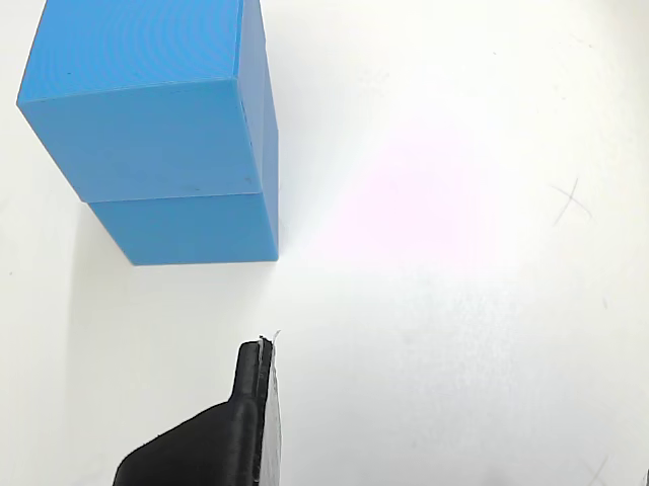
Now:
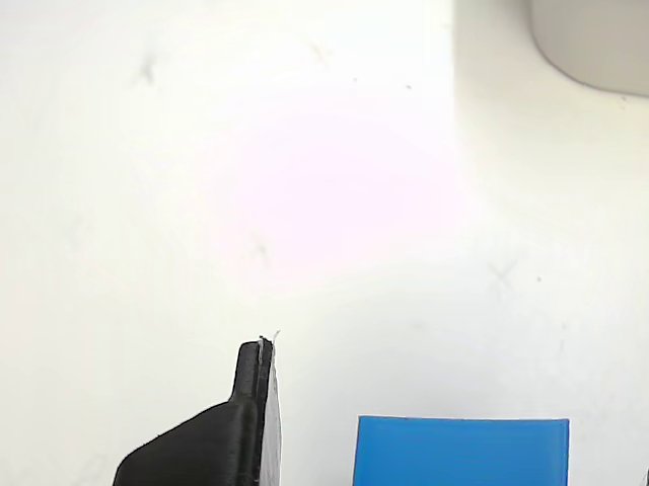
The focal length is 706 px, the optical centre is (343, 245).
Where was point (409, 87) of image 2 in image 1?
out of view
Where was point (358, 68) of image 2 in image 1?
out of view
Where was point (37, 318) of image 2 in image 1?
out of view
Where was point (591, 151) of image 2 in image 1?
out of view
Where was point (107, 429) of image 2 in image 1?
out of view
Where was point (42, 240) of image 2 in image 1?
out of view
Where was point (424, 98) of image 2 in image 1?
out of view
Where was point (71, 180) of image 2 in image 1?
out of view
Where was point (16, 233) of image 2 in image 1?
out of view
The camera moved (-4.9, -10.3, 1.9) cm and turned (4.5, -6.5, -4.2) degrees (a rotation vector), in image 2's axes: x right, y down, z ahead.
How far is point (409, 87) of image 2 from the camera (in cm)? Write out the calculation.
In image 1: out of view, so can't triangulate
Estimated depth ~ 30.6 cm
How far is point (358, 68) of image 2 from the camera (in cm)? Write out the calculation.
In image 1: out of view, so can't triangulate
Estimated depth ~ 31.2 cm
